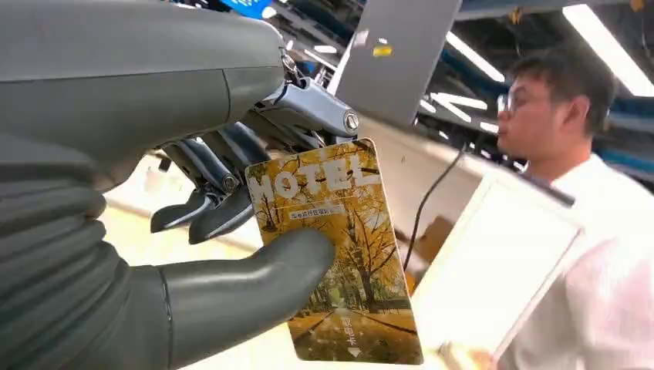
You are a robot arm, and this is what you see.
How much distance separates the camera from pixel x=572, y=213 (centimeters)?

That's 43.1cm.

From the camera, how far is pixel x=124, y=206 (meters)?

Roughly 0.334m.

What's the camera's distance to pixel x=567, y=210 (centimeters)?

It's 42.7cm away.

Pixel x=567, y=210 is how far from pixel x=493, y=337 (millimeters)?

I'd say 202mm.

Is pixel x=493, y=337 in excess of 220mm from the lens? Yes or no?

Yes.

